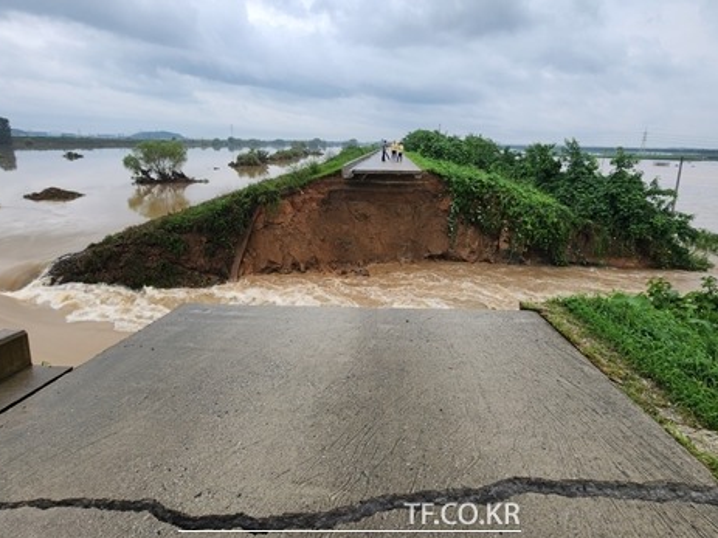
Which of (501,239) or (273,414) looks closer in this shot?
(273,414)

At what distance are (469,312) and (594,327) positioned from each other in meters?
1.36

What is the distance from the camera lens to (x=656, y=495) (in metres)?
2.42

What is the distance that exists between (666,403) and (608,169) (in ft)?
57.0

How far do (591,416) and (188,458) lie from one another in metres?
2.70

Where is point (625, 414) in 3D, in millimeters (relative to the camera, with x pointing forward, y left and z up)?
(3182, -1880, -1020)

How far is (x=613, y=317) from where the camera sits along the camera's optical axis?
4.89 meters

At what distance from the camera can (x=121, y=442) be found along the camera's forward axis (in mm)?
2801

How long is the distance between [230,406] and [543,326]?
3.45 metres

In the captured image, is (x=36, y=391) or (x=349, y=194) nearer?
(x=36, y=391)

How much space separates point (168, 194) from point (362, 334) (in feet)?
105

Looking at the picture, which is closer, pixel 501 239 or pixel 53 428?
pixel 53 428

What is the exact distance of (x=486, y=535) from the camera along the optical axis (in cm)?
217

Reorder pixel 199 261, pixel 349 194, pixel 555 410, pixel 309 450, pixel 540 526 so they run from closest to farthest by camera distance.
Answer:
pixel 540 526
pixel 309 450
pixel 555 410
pixel 199 261
pixel 349 194

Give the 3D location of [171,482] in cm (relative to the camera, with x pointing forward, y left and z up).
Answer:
(244, 104, -117)

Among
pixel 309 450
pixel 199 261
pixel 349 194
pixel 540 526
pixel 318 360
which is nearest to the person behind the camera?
pixel 540 526

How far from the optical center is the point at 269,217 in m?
14.2

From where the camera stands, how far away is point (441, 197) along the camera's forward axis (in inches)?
618

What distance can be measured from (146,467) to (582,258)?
16262mm

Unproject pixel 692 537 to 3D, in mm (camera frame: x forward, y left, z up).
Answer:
(2160, -1568, -1256)

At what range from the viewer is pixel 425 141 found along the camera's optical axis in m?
36.5

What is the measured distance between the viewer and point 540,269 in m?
15.2

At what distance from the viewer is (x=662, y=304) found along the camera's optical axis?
18.2 ft
